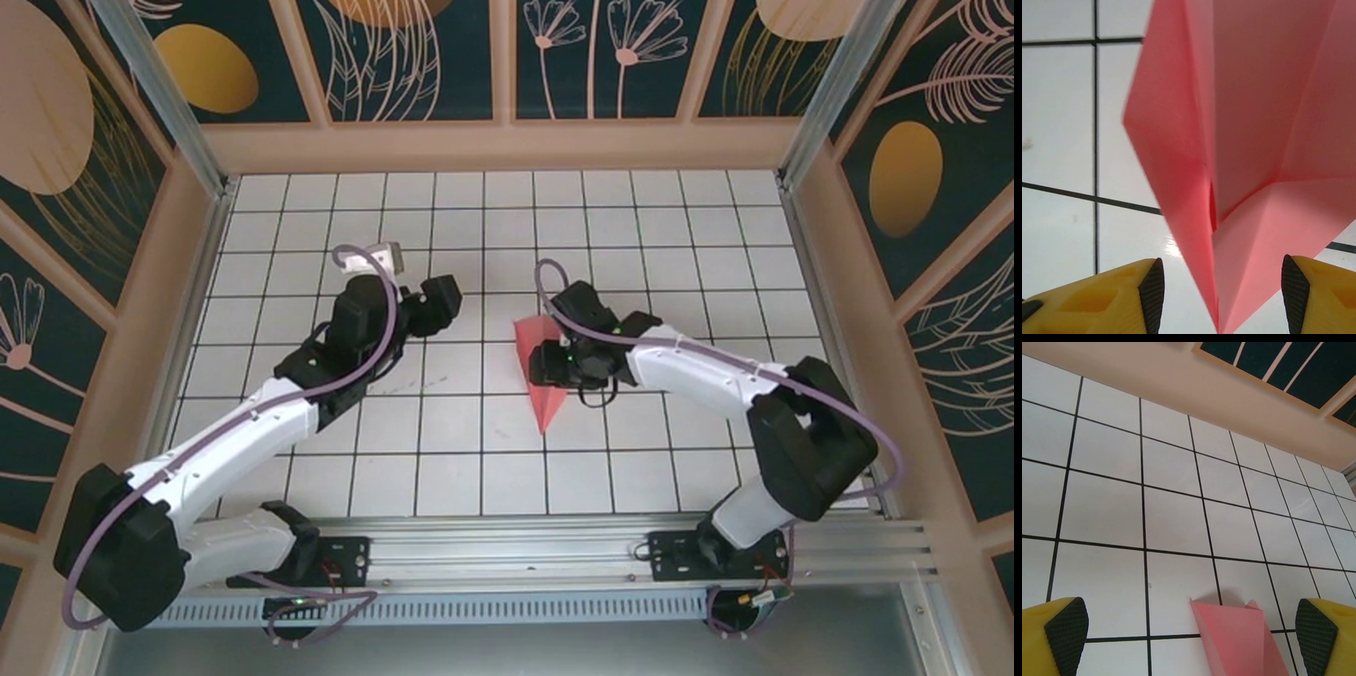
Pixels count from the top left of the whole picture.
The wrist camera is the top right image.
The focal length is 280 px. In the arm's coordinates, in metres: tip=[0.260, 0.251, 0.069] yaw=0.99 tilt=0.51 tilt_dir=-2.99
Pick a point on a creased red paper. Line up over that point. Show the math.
Creased red paper: at (1272, 104)
Spot straight below the gripper: (1255, 229)
Error right in the picture ≈ 0.010 m
Error up in the picture ≈ 0.060 m
Picture right, in the arm's axes = (cos(yaw), sin(yaw)) = (cos(0.99), sin(0.99)) = (0.549, 0.836)
Picture up, in the arm's axes = (-sin(yaw), cos(yaw)) = (-0.836, 0.549)
Move = error right · picture right + error up · picture up = 0.010 · (0.549, 0.836) + 0.060 · (-0.836, 0.549) = (-0.045, 0.041) m
Goal = tip + move = (0.260, 0.251) + (-0.045, 0.041) = (0.215, 0.292) m
Length of the move = √((-0.045)² + 0.041²) = 0.061 m
Already lined up (within 0.02 m)? 0.061 ≥ 0.02, so no
